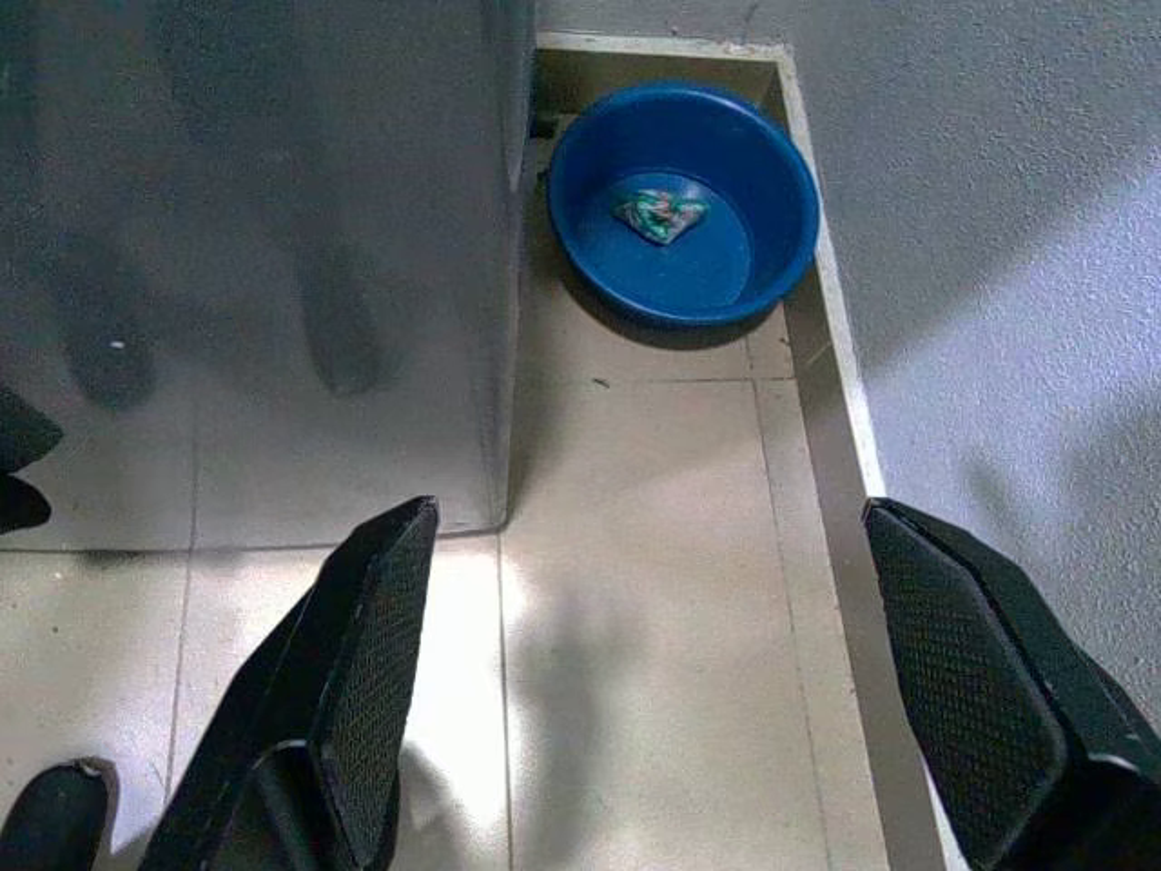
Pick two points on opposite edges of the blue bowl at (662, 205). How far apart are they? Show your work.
True span ~ 27.7 cm
Edges: (548, 205), (817, 205)
Span in the image = 817 - 548 = 269 px
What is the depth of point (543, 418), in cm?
76.5
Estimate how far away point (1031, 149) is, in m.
0.46
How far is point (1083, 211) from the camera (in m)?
0.42
